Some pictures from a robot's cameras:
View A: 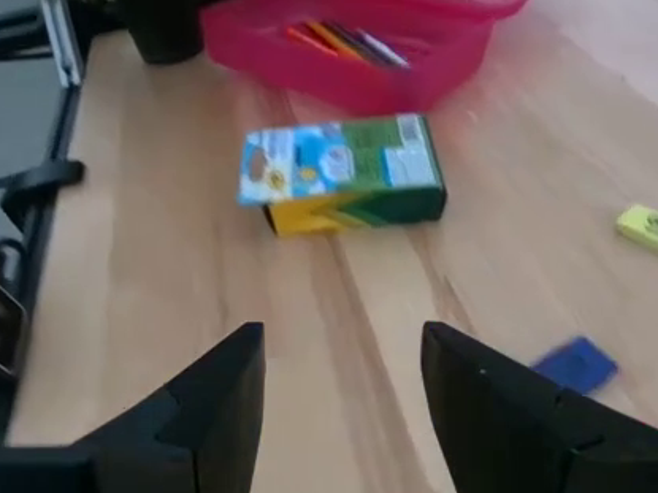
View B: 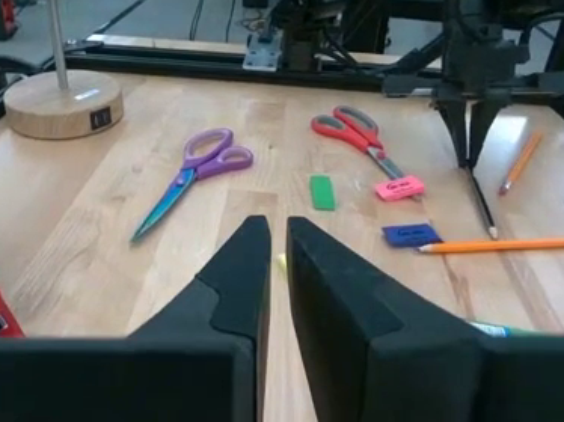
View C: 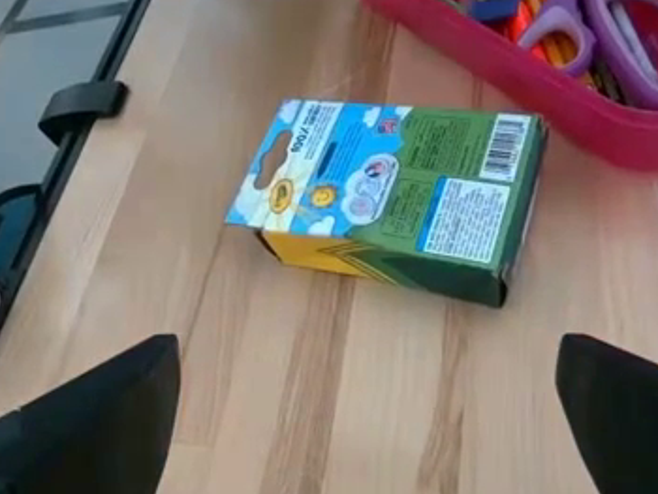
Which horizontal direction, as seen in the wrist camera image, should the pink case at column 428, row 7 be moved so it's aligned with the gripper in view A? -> left
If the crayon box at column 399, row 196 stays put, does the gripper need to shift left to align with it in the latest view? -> No
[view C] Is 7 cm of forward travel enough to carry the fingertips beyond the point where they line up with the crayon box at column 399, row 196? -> No
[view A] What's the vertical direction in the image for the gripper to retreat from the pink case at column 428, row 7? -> down
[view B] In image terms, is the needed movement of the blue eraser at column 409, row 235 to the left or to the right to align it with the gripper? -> left
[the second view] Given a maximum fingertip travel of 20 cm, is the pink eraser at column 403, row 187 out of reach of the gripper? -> Yes
